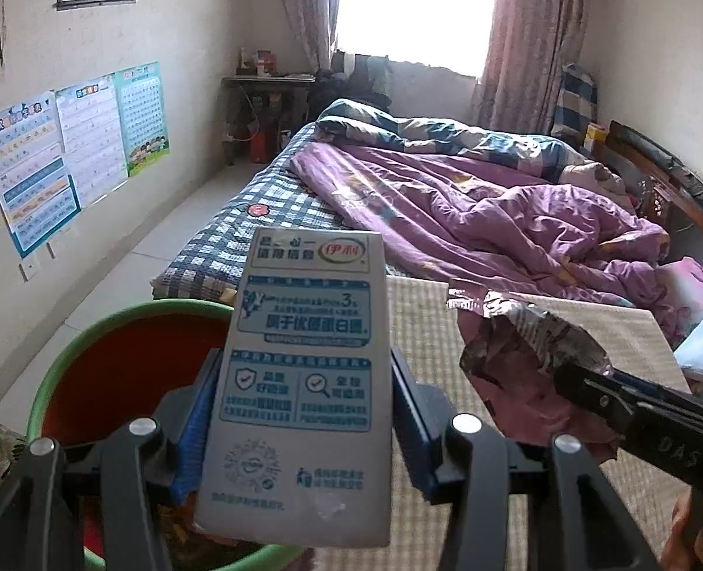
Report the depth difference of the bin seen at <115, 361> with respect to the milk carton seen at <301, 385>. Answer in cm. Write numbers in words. Seventeen centimetres
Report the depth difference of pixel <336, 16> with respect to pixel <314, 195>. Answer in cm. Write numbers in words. Eighty-three centimetres
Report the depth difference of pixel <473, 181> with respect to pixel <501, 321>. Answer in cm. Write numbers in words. One hundred twenty-nine centimetres
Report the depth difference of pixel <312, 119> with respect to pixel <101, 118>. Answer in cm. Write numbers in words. One hundred twenty-seven centimetres
